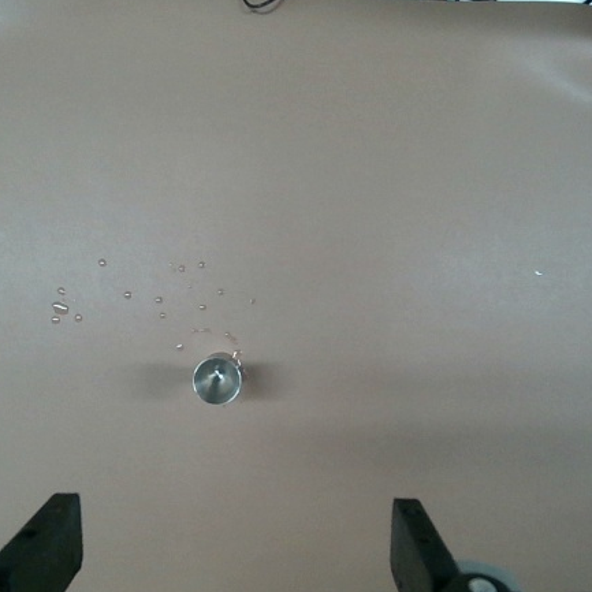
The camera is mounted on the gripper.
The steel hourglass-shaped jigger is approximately 49 millimetres in width.
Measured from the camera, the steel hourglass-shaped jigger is 534 millimetres away.
